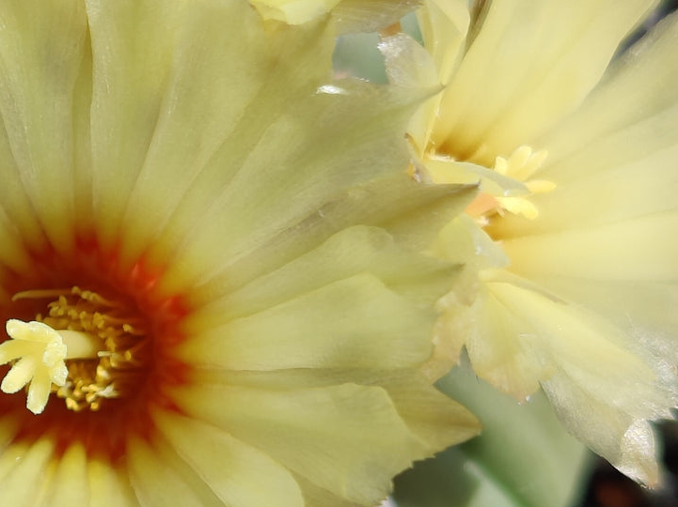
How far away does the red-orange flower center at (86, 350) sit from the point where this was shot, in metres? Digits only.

0.087

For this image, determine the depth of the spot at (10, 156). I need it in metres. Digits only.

0.086

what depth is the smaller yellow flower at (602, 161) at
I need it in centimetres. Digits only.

9.4

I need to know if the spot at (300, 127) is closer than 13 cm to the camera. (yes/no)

Yes

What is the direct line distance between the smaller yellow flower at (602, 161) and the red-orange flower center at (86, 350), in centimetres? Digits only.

3.4

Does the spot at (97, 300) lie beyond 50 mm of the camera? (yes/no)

Yes

